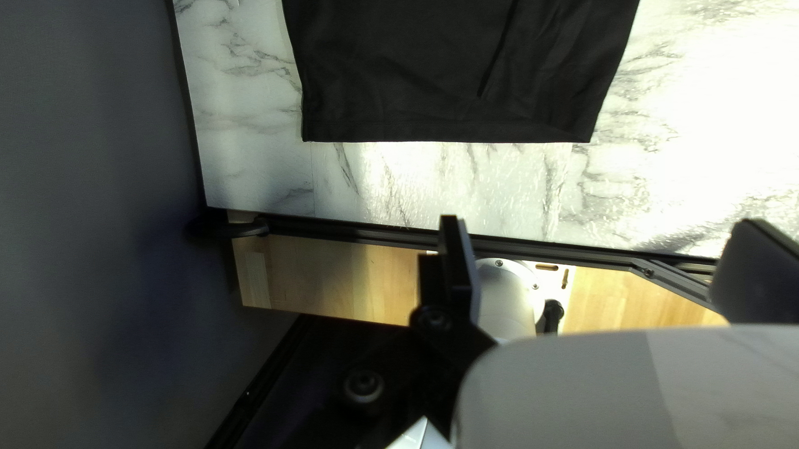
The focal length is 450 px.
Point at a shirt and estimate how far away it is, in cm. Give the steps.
Pixel: (449, 79)
Edges: (298, 71), (616, 71)
Size in the image = 616 - 298 = 318 px
Actual size ≈ 34.2 cm
Distance = focal length * actual size / size in the image = 450 * 34.2 / 318 = 48.4 cm
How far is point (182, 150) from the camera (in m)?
0.582
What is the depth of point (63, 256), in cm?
43.4
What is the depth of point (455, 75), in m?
0.490
